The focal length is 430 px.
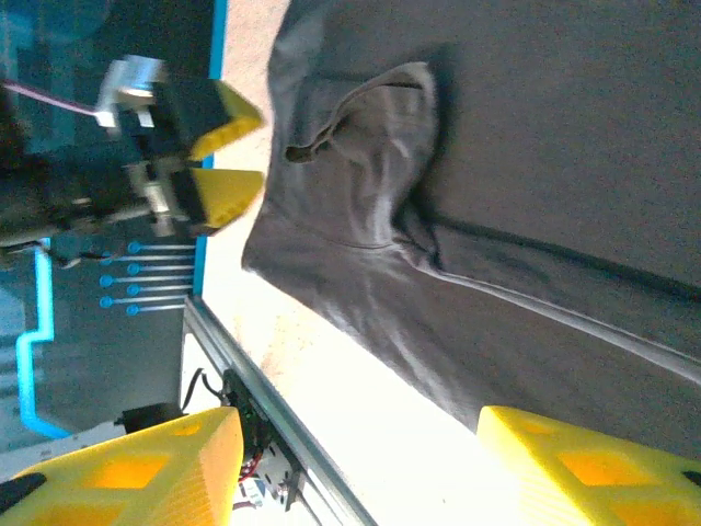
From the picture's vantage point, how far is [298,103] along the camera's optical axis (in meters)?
0.41

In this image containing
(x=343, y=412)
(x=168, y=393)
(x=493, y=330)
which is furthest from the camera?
(x=168, y=393)

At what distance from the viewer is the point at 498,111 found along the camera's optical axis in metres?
0.24

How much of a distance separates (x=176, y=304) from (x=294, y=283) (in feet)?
1.34

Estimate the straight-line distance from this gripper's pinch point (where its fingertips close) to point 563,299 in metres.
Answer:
0.17

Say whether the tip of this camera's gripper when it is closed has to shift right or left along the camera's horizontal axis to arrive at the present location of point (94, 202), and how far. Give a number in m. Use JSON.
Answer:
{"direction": "left", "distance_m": 0.172}

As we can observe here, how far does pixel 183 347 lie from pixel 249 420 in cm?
33.7

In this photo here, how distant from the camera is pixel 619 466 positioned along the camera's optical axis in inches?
2.67

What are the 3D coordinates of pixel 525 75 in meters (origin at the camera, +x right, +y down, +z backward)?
(0.094, -0.104, -0.231)

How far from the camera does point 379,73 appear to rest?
0.33 metres

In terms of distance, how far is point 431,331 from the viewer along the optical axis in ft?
0.96

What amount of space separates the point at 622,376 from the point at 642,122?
0.380 feet

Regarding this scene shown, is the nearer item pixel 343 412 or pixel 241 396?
pixel 343 412

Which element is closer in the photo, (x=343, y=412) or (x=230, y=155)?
(x=343, y=412)

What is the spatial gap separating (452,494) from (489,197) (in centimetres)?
19.6

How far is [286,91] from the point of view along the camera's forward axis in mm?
431

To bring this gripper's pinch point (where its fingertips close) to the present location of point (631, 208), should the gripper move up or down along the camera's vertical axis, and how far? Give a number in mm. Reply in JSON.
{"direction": "up", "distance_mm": 61}

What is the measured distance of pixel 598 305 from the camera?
20.4cm

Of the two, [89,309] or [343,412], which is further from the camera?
[89,309]

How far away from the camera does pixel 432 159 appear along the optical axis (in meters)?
0.28

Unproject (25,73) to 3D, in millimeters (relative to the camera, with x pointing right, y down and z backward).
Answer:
(-407, -241, -530)

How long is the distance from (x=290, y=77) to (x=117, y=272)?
0.45m

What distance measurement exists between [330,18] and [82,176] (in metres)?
0.24

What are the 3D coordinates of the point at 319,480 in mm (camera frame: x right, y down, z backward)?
(-32, 209, -418)

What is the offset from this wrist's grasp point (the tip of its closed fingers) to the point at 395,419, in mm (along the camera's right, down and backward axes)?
(32, 81, -234)

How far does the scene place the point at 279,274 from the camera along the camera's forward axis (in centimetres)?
44.8

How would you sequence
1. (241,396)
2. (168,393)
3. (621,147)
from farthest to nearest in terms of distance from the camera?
1. (168,393)
2. (241,396)
3. (621,147)
